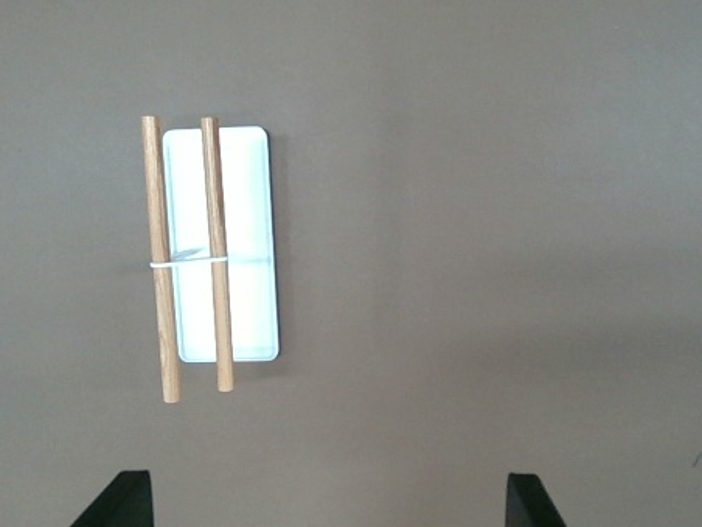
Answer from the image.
Query: Give me the range from the camera to the white tray at <246, 246>. Answer in metres. A rough figure will do.
Result: around 0.62 m
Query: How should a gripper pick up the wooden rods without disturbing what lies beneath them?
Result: Grip gently across a rod and lift straight up.
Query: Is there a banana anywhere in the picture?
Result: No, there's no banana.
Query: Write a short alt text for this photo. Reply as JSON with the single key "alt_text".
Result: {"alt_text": "Two wooden rods joined by a thin white strip, lying over a pale rectangular tray on a plain grey-brown surface, with two dark gripper tips at the bottom edge."}
Query: distance from the point at <353, 224> to the point at <564, 213> (metres)? A rough figure will do.
Result: around 0.22 m
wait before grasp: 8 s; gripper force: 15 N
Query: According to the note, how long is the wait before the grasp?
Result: 8 seconds
